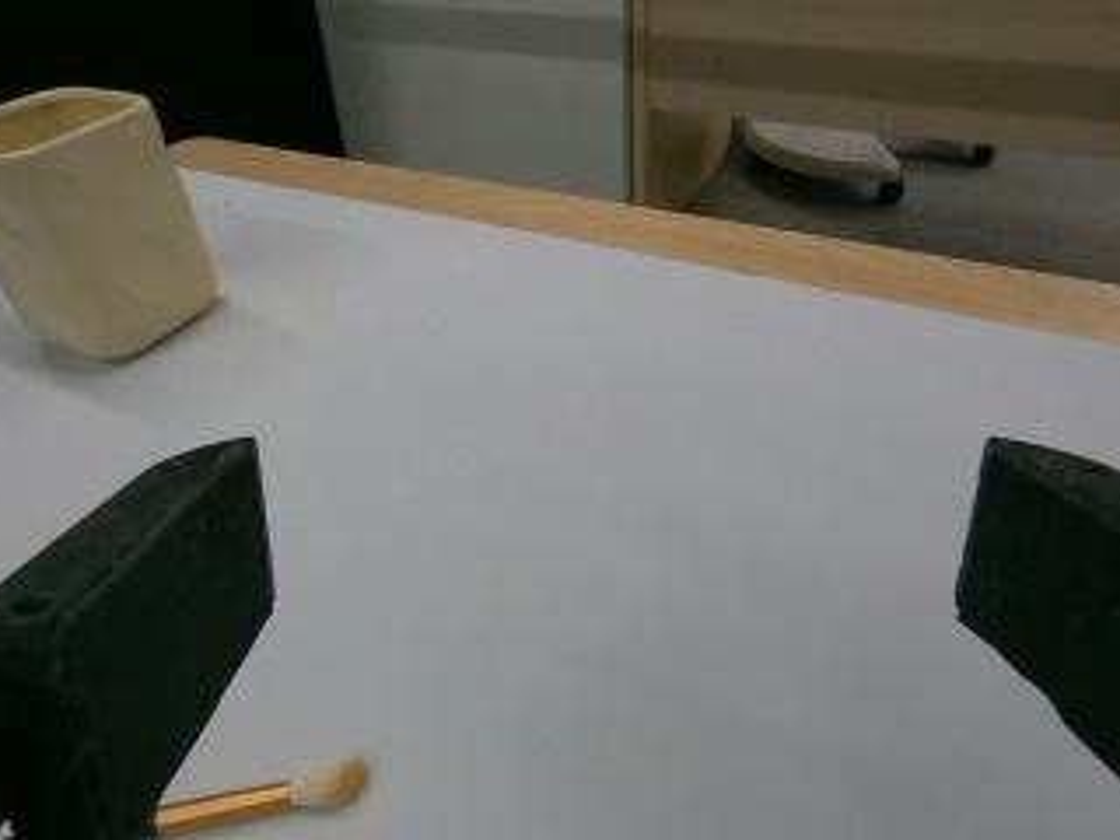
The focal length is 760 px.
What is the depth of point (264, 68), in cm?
142.7
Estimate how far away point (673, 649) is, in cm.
23.3
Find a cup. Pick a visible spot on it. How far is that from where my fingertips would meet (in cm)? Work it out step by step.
Where the fingertips would meet: at (604, 463), depth ≈ 11.2 cm
Cup: at (54, 173), depth ≈ 31.8 cm
Ahead = object depth - fingertip depth = 31.8 - 11.2 = 20.6 cm
Right of the fingertips ≈ -21.5 cm
Down from the fingertips ≈ -11.0 cm
Distance = √(ahead² + right² + down²) = √(20.6² + (-21.5)² + (-11.0)²) = 31.7 cm
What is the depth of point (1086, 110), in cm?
111.5
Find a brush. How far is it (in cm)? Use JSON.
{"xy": [320, 792], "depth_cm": 20.4}
